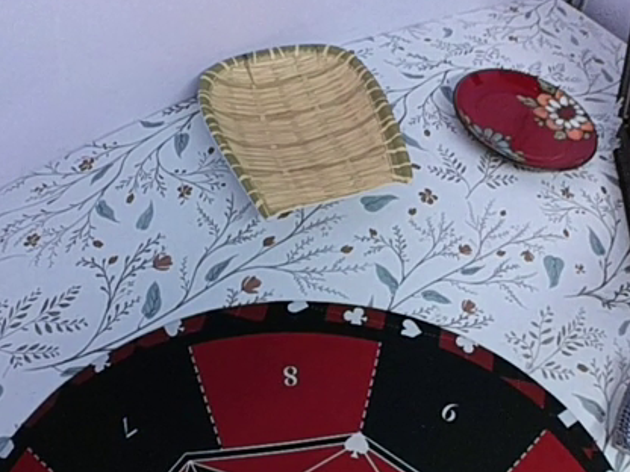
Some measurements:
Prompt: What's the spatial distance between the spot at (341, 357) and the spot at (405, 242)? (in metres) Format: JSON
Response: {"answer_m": 0.114}

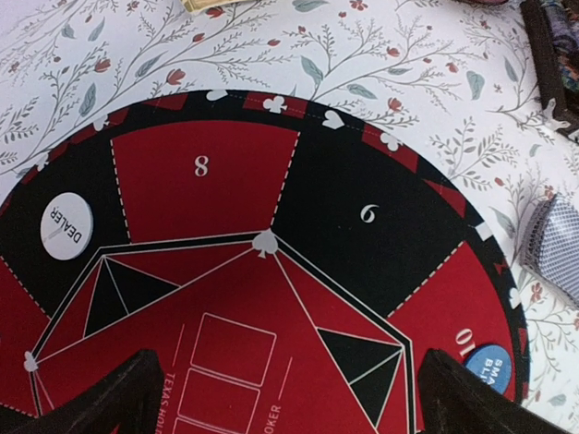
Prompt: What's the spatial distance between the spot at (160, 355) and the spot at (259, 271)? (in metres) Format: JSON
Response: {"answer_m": 0.083}

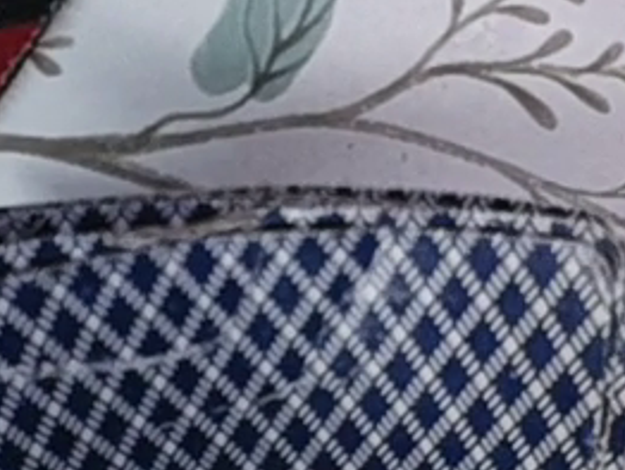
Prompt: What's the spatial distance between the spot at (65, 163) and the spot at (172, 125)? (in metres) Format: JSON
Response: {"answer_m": 0.012}

